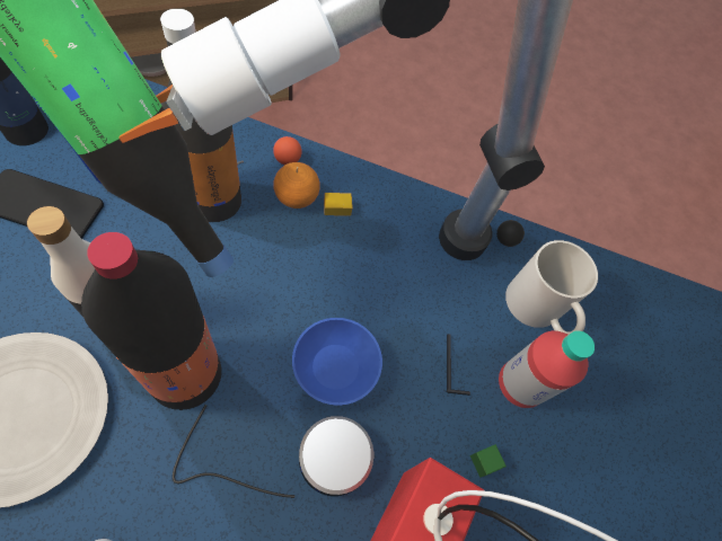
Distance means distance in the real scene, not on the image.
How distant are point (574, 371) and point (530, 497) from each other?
174 millimetres

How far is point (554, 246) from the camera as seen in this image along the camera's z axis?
691mm

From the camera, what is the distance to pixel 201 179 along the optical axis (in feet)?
2.164

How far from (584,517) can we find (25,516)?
629 millimetres

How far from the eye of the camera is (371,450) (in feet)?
1.964

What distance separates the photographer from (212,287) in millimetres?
701

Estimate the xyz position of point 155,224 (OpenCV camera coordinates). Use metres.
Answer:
(-0.289, -0.064, 0.734)

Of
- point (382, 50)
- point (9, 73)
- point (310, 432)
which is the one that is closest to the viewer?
point (310, 432)

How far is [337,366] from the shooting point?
0.669m

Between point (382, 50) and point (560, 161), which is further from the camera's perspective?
point (382, 50)

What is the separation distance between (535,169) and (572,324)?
26.3 cm

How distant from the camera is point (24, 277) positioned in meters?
0.675

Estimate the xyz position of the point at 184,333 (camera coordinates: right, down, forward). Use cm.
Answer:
(-15.3, 5.4, 45.5)

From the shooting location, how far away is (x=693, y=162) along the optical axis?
7.296ft

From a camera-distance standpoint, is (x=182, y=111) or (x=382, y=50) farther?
(x=382, y=50)

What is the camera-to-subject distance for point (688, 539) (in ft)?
2.067

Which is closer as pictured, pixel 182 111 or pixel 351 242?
pixel 182 111

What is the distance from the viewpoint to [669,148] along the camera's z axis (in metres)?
2.247

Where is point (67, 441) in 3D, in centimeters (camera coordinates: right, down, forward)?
(-32.9, 19.2, 58.6)

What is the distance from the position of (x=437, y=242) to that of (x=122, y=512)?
1.723ft

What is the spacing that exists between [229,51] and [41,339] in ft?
1.477

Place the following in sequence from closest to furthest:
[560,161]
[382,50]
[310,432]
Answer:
1. [310,432]
2. [560,161]
3. [382,50]

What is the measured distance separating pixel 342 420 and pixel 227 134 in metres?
0.363
